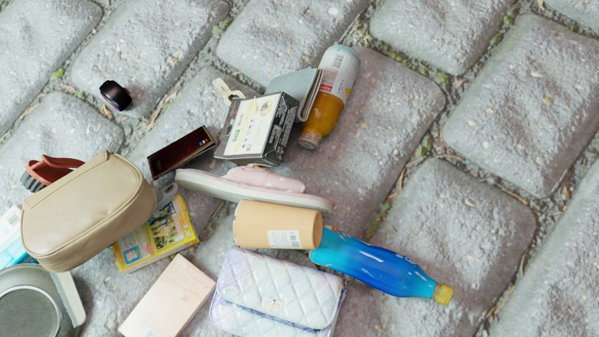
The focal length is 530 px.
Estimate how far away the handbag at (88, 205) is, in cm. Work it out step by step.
Endpoints: (25, 250), (141, 172)
Real size ≈ 21.8 cm
Size in the image = sqrt((141 - 25)^2 + (250 - 172)^2) = 140 px
Depth = focal length * real size / size in the image = 530 * 21.8 / 140 = 82.5 cm
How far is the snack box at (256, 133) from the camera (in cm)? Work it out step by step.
Endpoints: (269, 93), (245, 165)
Real size ≈ 12.2 cm
Size in the image = sqrt((269 - 245)^2 + (165 - 93)^2) = 76 px
Depth = focal length * real size / size in the image = 530 * 12.2 / 76 = 85.1 cm
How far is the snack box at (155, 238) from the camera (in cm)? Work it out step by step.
Endpoints: (113, 251), (190, 218)
Real size ≈ 14.3 cm
Size in the image = sqrt((190 - 113)^2 + (251 - 218)^2) = 84 px
Depth = focal length * real size / size in the image = 530 * 14.3 / 84 = 90.2 cm
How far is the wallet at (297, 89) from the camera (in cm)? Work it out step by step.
Endpoints: (316, 68), (296, 121)
Real size ≈ 9.9 cm
Size in the image = sqrt((316 - 296)^2 + (121 - 68)^2) = 57 px
Depth = focal length * real size / size in the image = 530 * 9.9 / 57 = 92.1 cm
